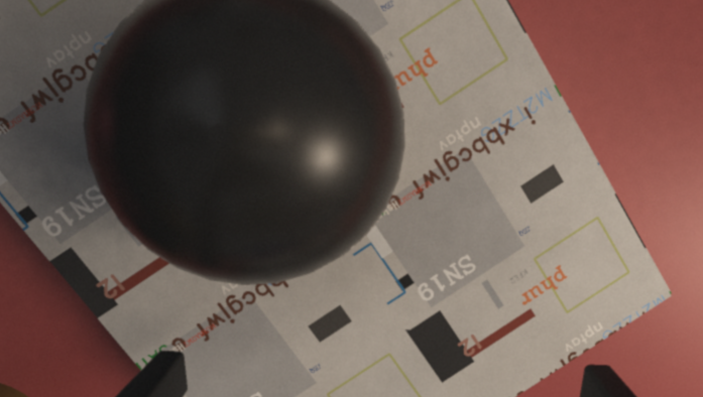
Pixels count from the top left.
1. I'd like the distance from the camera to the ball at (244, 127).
7.3 centimetres
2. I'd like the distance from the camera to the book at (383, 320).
14.8 centimetres
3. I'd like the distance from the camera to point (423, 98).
13.9 centimetres
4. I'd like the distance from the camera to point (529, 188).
14.3 centimetres
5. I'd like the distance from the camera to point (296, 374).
14.9 centimetres
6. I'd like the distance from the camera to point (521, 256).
14.6 centimetres
